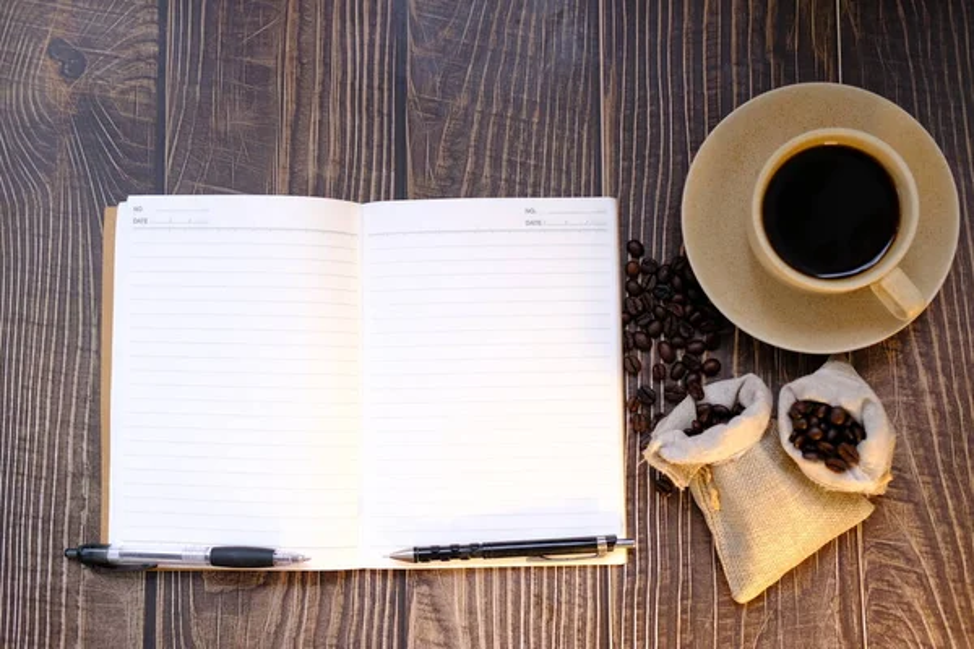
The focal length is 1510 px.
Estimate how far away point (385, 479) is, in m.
0.86
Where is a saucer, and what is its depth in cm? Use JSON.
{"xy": [734, 203], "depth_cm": 84.1}
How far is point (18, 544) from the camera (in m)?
0.87
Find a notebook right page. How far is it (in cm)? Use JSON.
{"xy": [491, 373], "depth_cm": 86.3}
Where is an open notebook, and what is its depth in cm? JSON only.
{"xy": [361, 372], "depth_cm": 86.6}
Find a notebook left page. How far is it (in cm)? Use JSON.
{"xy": [236, 375], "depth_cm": 86.3}
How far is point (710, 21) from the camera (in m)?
0.89
